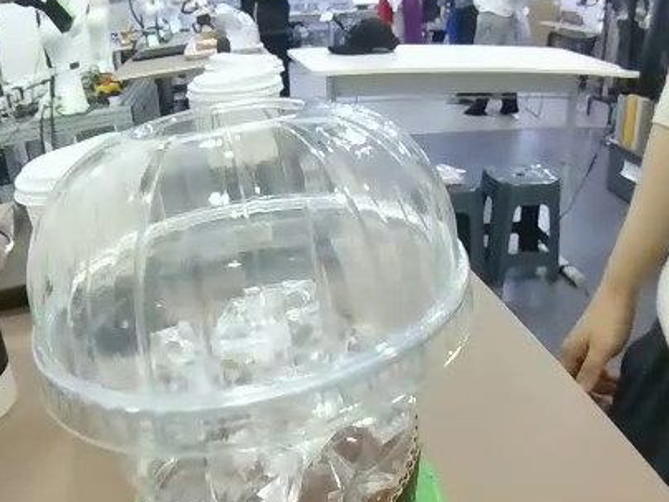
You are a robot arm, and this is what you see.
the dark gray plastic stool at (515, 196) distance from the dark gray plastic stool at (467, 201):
19.3 cm
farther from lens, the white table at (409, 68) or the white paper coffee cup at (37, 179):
the white table
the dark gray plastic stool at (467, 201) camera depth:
220.6 cm
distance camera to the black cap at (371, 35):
193.4 cm
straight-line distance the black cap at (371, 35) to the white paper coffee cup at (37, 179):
186.9 cm
